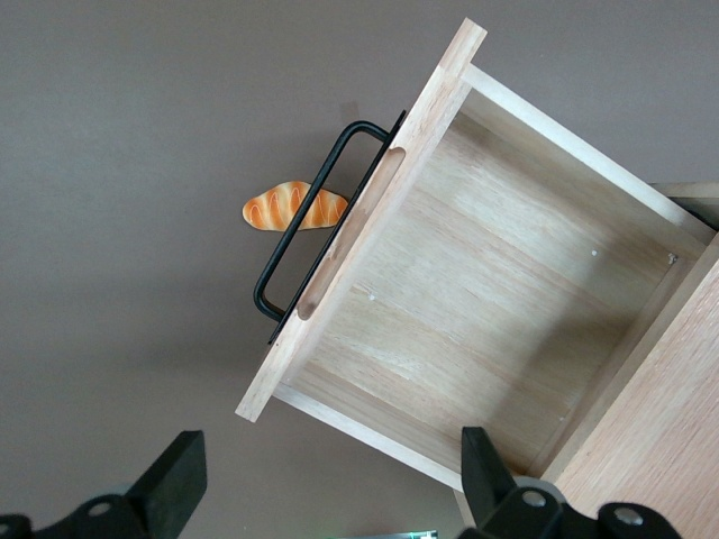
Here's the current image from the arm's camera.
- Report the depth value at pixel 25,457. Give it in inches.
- 24.6 in.
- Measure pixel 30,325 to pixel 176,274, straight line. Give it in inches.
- 8.4 in.
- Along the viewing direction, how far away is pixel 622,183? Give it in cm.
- 32.5 cm.
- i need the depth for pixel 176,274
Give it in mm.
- 585 mm.
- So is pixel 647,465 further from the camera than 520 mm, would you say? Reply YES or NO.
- NO.
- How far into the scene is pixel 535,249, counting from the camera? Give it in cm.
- 41.2 cm.
